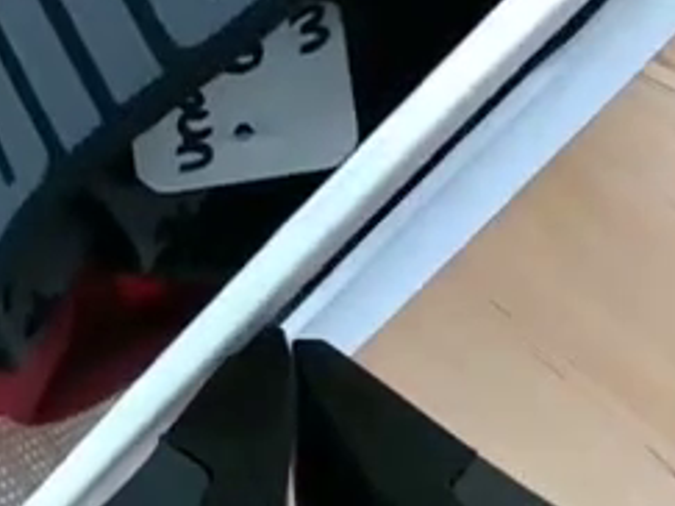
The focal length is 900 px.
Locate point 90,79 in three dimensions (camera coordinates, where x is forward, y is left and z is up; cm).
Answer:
(11.4, 3.3, 2.3)

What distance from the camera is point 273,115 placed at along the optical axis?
14.0 cm

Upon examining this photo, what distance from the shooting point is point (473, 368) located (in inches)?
11.42

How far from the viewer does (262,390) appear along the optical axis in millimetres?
87

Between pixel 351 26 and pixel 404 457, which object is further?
pixel 351 26

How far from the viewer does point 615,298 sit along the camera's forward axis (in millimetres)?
281

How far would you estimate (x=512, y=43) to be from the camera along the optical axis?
9.3 cm

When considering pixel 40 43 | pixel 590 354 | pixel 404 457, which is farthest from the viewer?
pixel 590 354

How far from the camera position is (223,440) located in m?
0.07

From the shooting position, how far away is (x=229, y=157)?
0.464 feet

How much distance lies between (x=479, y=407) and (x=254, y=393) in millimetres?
213

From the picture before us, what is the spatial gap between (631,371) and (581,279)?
3.0 centimetres

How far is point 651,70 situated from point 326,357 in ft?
0.69

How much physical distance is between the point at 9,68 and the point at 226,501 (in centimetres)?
7.7

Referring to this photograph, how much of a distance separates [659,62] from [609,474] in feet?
0.40

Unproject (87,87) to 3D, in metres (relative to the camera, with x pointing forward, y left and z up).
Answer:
(0.114, 0.033, 0.022)

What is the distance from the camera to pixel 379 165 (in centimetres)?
9.5

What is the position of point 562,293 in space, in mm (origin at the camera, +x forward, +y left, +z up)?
(284, -66, -12)

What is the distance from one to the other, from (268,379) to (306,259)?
0.01m

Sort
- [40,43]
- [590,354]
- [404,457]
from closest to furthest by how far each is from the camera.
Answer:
[404,457]
[40,43]
[590,354]

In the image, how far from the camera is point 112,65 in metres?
0.11

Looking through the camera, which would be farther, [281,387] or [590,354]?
[590,354]
